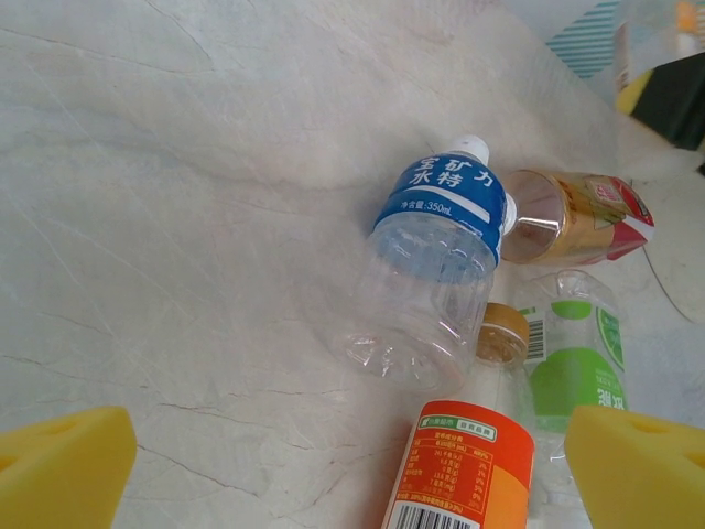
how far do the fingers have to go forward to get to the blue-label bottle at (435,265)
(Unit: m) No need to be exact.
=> 0.11 m.
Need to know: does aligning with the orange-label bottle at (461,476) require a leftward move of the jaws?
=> No.
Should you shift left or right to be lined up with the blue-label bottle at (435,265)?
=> Right.
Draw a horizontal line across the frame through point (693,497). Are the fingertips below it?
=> No.
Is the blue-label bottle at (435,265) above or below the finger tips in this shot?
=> Above.
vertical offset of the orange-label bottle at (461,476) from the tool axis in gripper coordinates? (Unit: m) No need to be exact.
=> Down 0.08 m.
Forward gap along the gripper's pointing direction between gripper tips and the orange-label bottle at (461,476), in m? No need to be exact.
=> 0.05 m.
